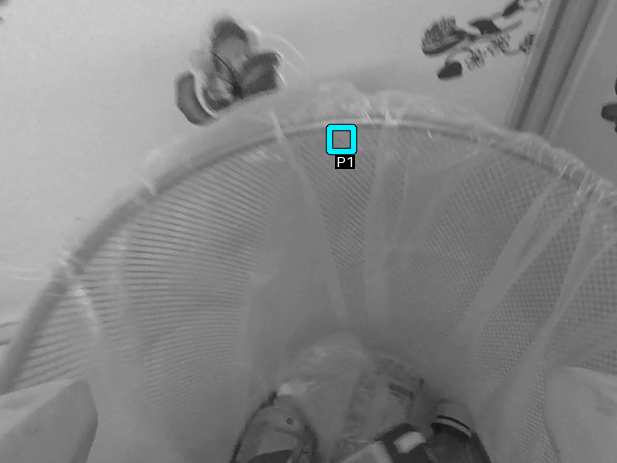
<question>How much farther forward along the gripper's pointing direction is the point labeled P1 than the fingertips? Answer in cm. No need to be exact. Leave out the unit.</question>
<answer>16</answer>
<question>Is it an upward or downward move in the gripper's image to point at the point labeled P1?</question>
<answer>up</answer>
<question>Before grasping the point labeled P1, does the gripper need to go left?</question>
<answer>no</answer>
